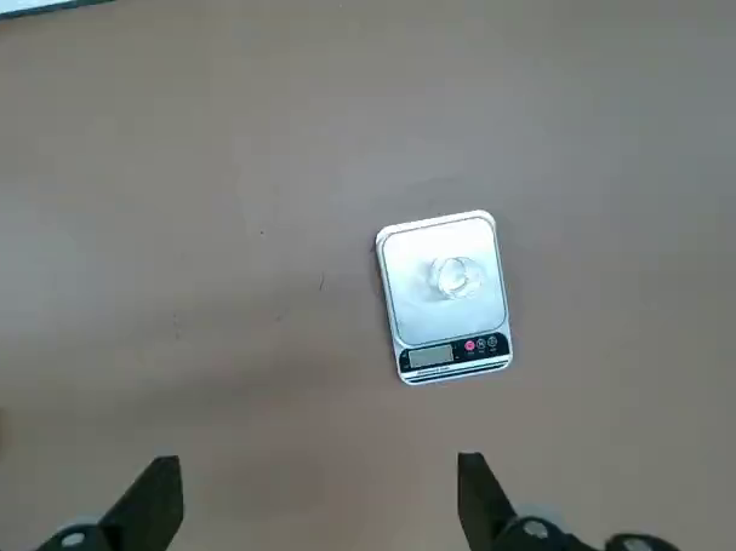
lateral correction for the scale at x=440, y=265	right
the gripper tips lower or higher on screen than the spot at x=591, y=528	higher
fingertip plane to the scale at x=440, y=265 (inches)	16.2
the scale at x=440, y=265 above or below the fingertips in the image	above
